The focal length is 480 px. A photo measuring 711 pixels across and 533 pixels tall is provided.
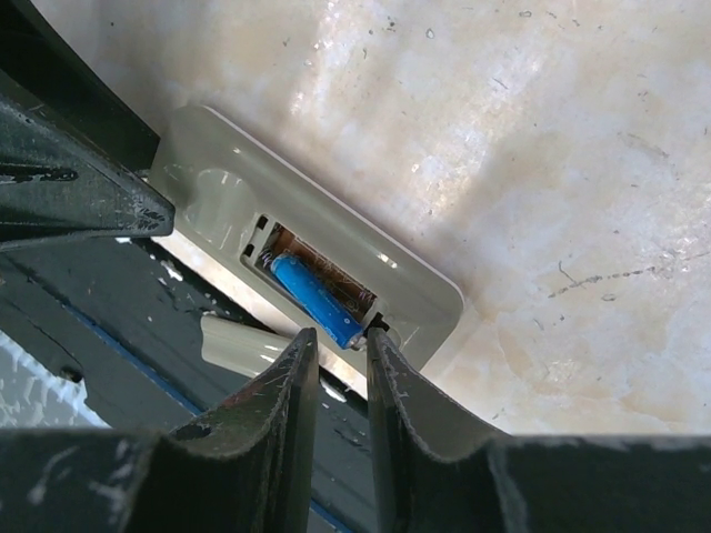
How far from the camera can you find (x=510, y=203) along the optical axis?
0.159m

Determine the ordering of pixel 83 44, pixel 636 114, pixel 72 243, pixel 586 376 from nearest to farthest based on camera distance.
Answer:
pixel 636 114 → pixel 586 376 → pixel 83 44 → pixel 72 243

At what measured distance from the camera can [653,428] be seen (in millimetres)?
161

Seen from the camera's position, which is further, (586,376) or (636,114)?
(586,376)

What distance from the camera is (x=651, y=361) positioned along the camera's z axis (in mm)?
156

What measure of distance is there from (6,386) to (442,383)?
281mm

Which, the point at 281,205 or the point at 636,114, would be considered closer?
the point at 636,114

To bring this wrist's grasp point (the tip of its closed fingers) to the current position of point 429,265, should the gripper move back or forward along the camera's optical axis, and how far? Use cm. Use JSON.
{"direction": "forward", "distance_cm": 2.7}

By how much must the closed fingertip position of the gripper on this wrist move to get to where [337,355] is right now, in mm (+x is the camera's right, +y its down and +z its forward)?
(-3, 15, 45)

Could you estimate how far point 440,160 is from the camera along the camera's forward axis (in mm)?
163

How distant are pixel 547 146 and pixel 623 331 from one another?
0.066 meters

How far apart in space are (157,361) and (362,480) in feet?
0.392

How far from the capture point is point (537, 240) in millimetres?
159

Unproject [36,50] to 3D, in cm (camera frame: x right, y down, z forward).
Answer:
(-10.8, -7.3, 16.1)

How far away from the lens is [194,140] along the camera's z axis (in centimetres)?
17.8

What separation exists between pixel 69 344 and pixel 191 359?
0.267ft

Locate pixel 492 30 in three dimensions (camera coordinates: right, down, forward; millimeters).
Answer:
(42, -72, 146)

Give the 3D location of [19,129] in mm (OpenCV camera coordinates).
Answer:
(-97, -40, 138)

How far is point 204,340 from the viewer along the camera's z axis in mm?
225

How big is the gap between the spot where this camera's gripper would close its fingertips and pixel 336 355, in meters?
0.058

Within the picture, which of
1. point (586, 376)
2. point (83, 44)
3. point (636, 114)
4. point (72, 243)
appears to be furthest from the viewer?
point (72, 243)

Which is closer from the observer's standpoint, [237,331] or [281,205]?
[281,205]

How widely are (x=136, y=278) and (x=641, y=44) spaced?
0.734 feet

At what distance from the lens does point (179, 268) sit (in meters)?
0.225

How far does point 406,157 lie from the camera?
0.167 m

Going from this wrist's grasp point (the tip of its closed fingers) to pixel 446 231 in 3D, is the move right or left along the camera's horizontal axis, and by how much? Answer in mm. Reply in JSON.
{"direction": "right", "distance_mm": 36}

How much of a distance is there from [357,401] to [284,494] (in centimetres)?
14.8
